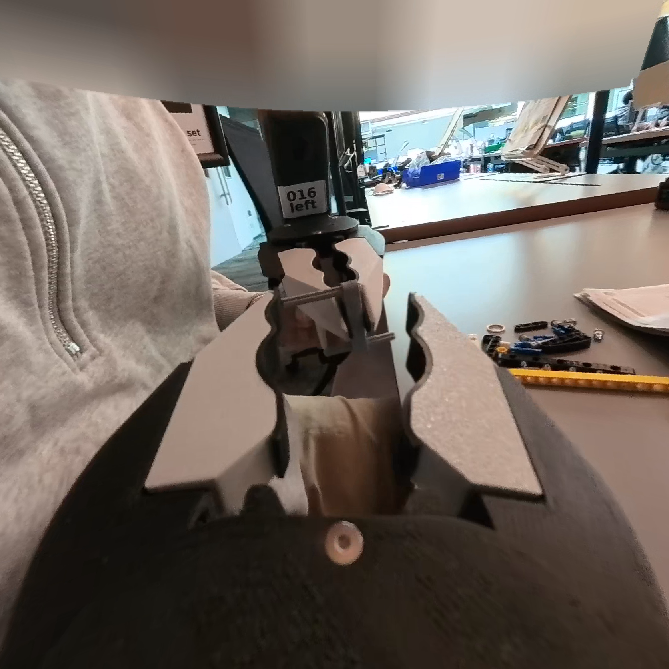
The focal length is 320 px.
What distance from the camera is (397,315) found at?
1.250 ft

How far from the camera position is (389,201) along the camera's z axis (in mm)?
1346

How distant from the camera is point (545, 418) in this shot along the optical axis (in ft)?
0.244

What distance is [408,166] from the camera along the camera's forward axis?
194.0 cm

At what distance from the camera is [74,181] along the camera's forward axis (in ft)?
0.513

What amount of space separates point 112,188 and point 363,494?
263 millimetres

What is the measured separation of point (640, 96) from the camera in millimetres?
1987

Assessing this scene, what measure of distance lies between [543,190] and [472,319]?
0.789 meters

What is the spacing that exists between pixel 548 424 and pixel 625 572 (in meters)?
0.029

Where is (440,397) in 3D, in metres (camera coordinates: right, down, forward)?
(0.027, 0.015, 0.080)

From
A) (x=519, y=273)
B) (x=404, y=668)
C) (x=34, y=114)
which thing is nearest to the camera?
(x=404, y=668)

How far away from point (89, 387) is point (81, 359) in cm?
1.4

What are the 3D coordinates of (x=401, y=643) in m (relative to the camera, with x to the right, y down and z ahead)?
(0.009, 0.039, 0.042)

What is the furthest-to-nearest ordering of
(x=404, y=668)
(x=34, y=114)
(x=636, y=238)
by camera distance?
(x=636, y=238) → (x=34, y=114) → (x=404, y=668)

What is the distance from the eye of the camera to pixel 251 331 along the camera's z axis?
105 millimetres

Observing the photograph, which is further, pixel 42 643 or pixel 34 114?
pixel 34 114

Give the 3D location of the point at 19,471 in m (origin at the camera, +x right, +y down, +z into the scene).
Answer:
(-0.117, 0.050, 0.128)

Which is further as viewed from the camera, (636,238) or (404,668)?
(636,238)

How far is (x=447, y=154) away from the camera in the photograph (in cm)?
203.5

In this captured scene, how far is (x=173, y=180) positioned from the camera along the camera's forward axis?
231mm

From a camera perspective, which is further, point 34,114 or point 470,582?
point 34,114

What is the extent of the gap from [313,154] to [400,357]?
18.6 cm

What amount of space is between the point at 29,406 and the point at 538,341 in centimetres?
32.5
